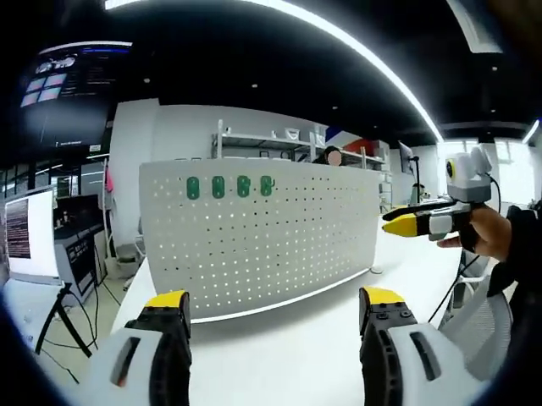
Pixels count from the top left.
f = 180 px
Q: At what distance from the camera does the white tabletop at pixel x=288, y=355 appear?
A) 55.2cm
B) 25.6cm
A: B) 25.6cm
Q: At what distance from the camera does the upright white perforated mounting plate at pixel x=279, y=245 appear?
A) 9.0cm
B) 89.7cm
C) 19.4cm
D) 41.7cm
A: D) 41.7cm
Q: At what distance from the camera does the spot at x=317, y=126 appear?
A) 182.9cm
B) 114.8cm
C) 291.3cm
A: C) 291.3cm
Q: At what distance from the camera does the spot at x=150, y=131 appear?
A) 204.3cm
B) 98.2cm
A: A) 204.3cm
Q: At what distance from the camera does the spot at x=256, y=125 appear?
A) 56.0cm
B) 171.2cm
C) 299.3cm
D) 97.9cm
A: C) 299.3cm
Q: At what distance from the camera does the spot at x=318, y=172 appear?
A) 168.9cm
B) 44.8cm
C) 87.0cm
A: B) 44.8cm
